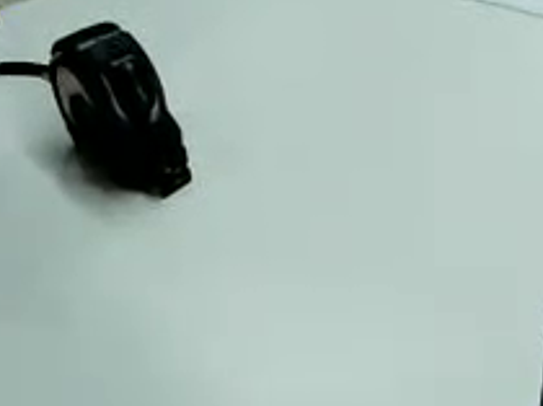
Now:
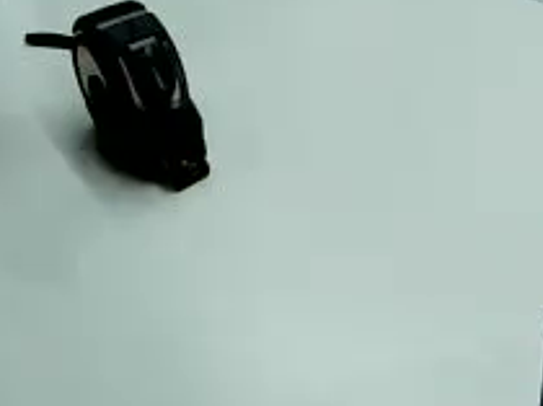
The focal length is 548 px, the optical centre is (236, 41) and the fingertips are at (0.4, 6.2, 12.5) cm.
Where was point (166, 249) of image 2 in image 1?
[155, 260]
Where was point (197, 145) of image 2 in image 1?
[179, 153]
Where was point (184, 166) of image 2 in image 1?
[168, 174]
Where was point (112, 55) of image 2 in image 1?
[94, 73]
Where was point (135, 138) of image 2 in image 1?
[120, 151]
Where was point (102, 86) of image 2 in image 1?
[86, 104]
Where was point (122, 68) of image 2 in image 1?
[105, 84]
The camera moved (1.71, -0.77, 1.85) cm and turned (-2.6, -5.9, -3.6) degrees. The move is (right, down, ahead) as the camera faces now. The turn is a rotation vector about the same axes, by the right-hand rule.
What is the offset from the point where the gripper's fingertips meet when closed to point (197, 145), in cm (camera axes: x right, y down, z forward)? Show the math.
Same point in image 1: (179, 153)
Lens distortion: small
Corrected for the turn = (179, 153) rotated by (2.6, 5.9, 3.6) degrees = (230, 125)
Shift in x = 230 − 197 = 33 px
Pixels from centre = 230 − 236 = -6 px
Depth = (focal length × move right − pixels from centre × move ahead) / shift = (548 × 1.71 − (-6) × 1.85) / 33 = (937.08 − (-11.1)) / 33 = 948.18 / 33 = 28.7 cm
Right of the camera = (x − centre x) × depth / focal length = (197 − 236) × 28.7 / 548 = -2.0 cm
Down from the camera = (y − centre y) × depth / focal length = (145 − 41) × 28.7 / 548 = 5.4 cm
From the fingertips = (right, down, depth) − fingertips = (-2.0, 5.4, 28.7) − (0.4, 6.2, 12.5) = (-2.4, -0.8, 16.2) cm
Would closing now pinch that exact spot? no
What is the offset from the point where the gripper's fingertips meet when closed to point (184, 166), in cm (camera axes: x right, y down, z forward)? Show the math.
Same point in image 1: (168, 174)
Lens distortion: small
Corrected for the turn = (168, 174) rotated by (2.6, 5.9, 3.6) degrees = (218, 144)
Shift in x = 218 − 184 = 34 px
Pixels from centre = 218 − 236 = -18 px
Depth = (focal length × move right − pixels from centre × move ahead) / shift = (548 × 1.71 − (-18) × 1.85) / 34 = (937.08 − (-33.3)) / 34 = 970.38 / 34 = 28.5 cm
Right of the camera ≈ -2.8 cm
Down from the camera ≈ 6.7 cm
From the fingertips = (right, down, depth) − fingertips = (-2.8, 6.7, 28.5) − (0.4, 6.2, 12.5) = (-3.2, 0.5, 16.0) cm
Would closing now pinch that exact spot? no
